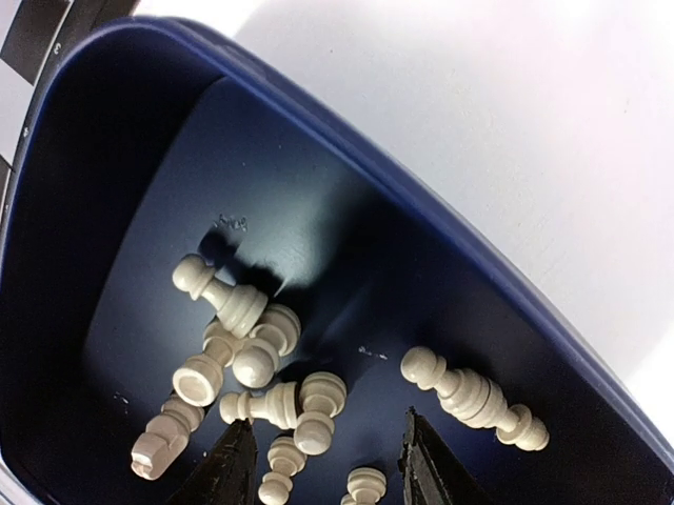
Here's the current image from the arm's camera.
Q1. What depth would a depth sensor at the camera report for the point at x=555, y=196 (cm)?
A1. The point at x=555, y=196 has a depth from the camera of 9.2 cm.

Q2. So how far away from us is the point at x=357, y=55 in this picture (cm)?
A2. Looking through the camera, the point at x=357, y=55 is about 8.9 cm away.

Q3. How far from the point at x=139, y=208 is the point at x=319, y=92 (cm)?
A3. The distance separating the point at x=319, y=92 and the point at x=139, y=208 is roughly 6.9 cm.

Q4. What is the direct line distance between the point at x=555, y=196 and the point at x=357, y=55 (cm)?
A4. The Euclidean distance from the point at x=555, y=196 to the point at x=357, y=55 measures 7.0 cm.

